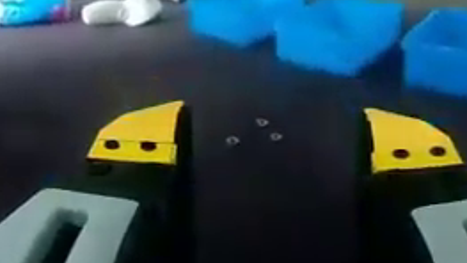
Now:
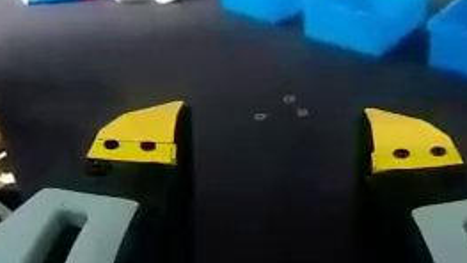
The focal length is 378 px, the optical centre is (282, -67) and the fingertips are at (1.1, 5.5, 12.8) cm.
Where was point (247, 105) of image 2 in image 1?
[220, 128]
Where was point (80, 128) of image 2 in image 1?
[52, 154]
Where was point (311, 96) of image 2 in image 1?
[285, 119]
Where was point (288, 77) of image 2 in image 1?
[263, 98]
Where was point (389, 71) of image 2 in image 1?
[366, 90]
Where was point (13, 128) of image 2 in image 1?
out of view
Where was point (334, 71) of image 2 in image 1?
[310, 91]
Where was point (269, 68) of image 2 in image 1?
[243, 89]
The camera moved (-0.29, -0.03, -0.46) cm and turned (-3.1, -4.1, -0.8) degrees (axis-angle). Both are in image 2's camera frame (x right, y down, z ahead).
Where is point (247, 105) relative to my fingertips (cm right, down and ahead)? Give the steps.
In image 1: (220, 128)
Lens distortion: too large to triangulate
Depth ≈ 30.0 cm
Right of the camera ≈ -3.0 cm
Down from the camera ≈ 14.8 cm
From the fingertips = (right, down, depth) - fingertips = (-3.0, 14.8, 30.0) - (1.1, 5.5, 12.8) = (-4.1, 9.3, 17.2) cm
Is that point where the fingertips would close? no
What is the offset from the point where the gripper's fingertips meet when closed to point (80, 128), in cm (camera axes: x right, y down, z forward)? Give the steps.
In image 1: (52, 154)
Lens distortion: too large to triangulate
Depth ≈ 23.8 cm
Right of the camera ≈ -16.0 cm
Down from the camera ≈ 15.5 cm
From the fingertips = (right, down, depth) - fingertips = (-16.0, 15.5, 23.8) - (1.1, 5.5, 12.8) = (-17.1, 10.0, 11.0) cm
Is that point where the fingertips would close? no
